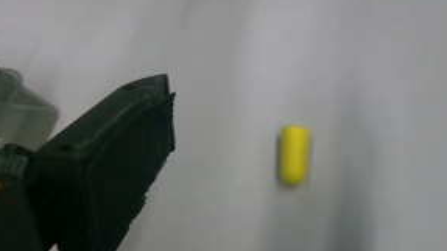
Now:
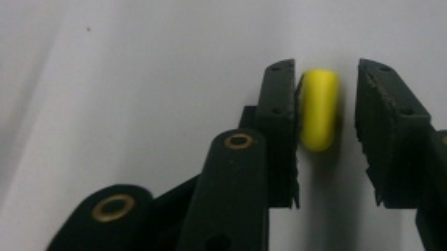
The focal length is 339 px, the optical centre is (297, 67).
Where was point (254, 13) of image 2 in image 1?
[256, 83]
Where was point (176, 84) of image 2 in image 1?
[197, 135]
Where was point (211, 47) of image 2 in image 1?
[224, 108]
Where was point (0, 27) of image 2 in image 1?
[65, 89]
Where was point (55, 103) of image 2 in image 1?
hidden
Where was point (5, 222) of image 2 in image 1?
hidden
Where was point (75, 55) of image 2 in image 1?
hidden
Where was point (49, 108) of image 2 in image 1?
hidden
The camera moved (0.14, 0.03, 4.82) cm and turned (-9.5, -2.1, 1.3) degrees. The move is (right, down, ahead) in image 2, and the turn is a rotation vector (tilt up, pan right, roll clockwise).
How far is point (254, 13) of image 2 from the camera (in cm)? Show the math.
In image 1: (256, 83)
Lens distortion: small
Without the rotation = (256, 83) rotated by (9.5, 2.1, -1.3) degrees = (268, 27)
Shift in x = 268 − 254 = 14 px
Pixels from centre = 268 − 297 = -29 px
Depth = (focal length × move right − pixels from centre × move ahead) / shift = (339 × 0.14 − (-29) × 4.82) / 14 = (47.46 − (-139.78)) / 14 = 187.24 / 14 = 13.4 cm
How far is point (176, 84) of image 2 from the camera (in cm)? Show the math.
In image 1: (197, 135)
Lens distortion: small
Without the rotation = (197, 135) rotated by (9.5, 2.1, -1.3) degrees = (213, 80)
Shift in x = 213 − 176 = 37 px
Pixels from centre = 213 − 297 = -84 px
Depth = (focal length × move right − pixels from centre × move ahead) / shift = (339 × 0.14 − (-84) × 4.82) / 37 = (47.46 − (-404.88)) / 37 = 452.34 / 37 = 12.2 cm
